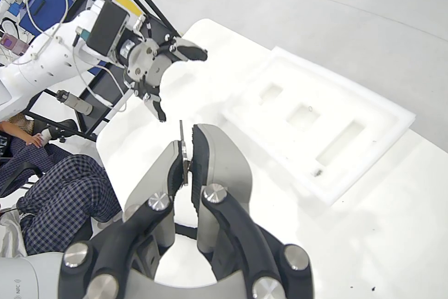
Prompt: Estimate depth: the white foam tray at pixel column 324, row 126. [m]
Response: 0.41 meters

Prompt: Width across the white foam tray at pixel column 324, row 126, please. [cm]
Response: 21 centimeters

